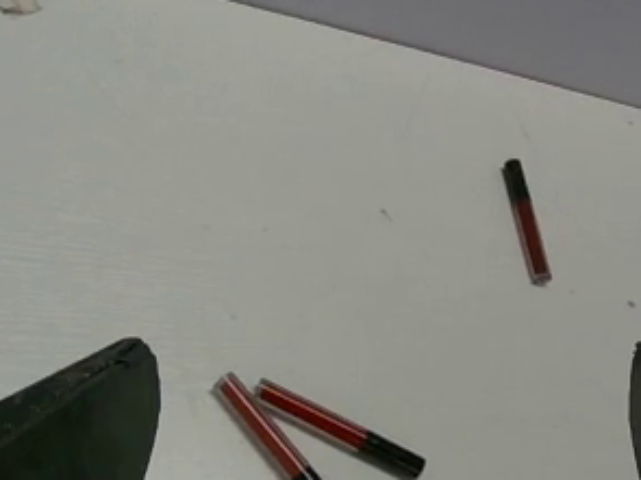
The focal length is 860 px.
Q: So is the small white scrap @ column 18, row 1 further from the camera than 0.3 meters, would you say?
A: yes
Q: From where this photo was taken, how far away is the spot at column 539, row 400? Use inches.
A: I'd say 21.3 inches.
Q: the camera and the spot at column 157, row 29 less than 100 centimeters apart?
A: yes
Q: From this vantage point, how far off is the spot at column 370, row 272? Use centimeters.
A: The depth is 54.7 centimeters.
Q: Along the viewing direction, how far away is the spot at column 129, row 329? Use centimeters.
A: I'd say 46.6 centimeters.
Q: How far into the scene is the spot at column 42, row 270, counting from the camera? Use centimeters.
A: Depth: 46.8 centimeters.
